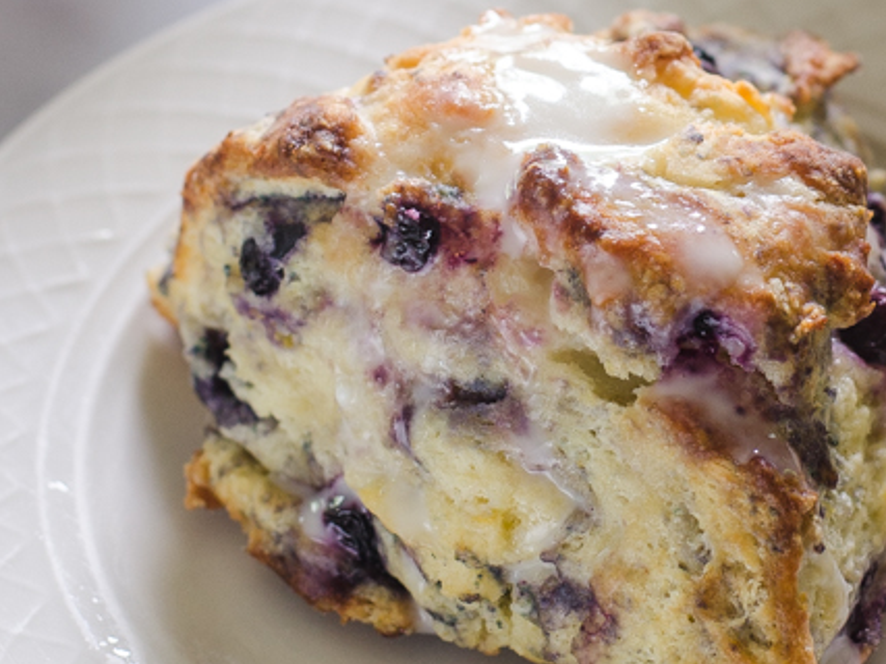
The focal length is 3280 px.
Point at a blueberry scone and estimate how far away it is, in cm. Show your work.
Location: (571, 376)
Edge pixels: (285, 115), (872, 644)
Size in pixels = sqrt((872 - 285)**2 + (644 - 115)**2) = 790 px
Real size ~ 9.5 cm
Distance from the camera = focal length * real size / size in pixels = 3280 * 9.5 / 790 = 39.4 cm
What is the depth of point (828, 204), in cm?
39.7
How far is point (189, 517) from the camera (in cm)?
41.9
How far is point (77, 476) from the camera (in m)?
0.416
